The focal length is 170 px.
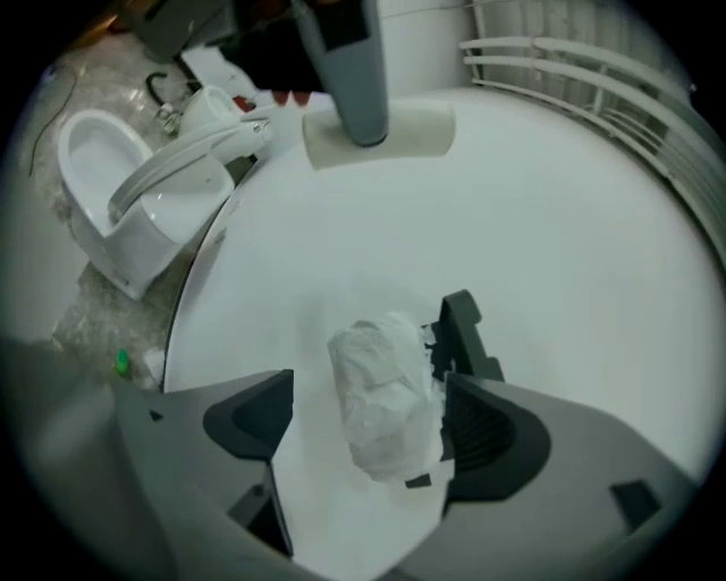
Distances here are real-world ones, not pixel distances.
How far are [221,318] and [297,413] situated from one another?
0.325 metres

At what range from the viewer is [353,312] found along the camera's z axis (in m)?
0.254

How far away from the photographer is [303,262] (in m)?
0.337

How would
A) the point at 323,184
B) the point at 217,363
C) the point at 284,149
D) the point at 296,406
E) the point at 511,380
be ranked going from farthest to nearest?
the point at 284,149 → the point at 323,184 → the point at 217,363 → the point at 296,406 → the point at 511,380

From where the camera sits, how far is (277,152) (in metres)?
1.140

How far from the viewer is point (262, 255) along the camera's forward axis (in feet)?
1.339

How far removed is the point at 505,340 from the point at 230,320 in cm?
52.0

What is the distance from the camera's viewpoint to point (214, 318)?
37.2cm

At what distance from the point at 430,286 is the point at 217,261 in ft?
2.334

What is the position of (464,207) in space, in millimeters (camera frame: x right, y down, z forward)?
(182, -151, 271)

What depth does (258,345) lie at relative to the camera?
0.286m

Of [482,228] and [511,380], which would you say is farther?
[482,228]

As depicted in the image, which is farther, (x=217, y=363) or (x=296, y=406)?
(x=217, y=363)

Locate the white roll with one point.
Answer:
(387, 390)

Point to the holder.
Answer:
(459,335)

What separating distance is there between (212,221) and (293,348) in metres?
1.163

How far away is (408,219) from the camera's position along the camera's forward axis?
300 mm

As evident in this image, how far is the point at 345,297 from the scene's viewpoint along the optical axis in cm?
27.0

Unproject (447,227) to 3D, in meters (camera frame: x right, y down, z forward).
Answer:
(0.139, -0.104, 0.264)
